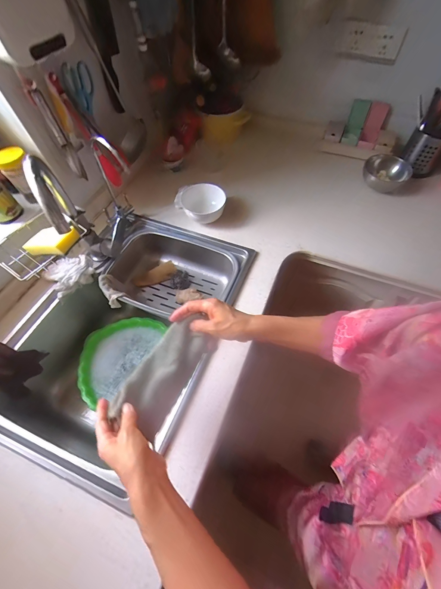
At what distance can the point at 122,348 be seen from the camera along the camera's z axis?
2.588 ft

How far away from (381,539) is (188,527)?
203mm

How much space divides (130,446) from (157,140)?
94.3 cm

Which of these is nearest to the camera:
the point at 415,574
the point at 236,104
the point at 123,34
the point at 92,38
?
the point at 415,574

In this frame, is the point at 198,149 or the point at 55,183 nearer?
the point at 55,183

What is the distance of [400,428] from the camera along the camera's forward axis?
35.8 centimetres

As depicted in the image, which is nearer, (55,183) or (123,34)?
(55,183)

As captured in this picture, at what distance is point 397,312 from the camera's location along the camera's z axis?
1.103 ft

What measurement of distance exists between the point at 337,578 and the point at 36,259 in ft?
2.747

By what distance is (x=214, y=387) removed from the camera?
56.2 centimetres

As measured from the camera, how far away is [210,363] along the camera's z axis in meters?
0.586

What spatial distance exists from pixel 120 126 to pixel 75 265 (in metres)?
0.407

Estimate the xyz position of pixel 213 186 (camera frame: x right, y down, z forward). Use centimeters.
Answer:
(-1.8, -32.2, 78.4)

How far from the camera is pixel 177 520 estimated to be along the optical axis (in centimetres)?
30.9

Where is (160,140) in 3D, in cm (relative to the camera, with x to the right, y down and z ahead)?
(-20.6, -53.9, 92.9)

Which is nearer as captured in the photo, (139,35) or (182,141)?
(139,35)

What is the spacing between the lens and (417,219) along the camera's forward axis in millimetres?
964

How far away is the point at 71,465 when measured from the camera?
50.9 centimetres

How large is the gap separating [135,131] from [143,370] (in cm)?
69.5

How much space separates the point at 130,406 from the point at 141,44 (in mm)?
903

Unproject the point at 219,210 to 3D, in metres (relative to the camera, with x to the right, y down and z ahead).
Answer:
(0.000, -0.249, 0.783)

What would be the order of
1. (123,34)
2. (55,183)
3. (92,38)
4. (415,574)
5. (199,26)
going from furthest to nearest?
(199,26) → (123,34) → (92,38) → (55,183) → (415,574)

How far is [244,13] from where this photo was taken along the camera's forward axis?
98.6 cm
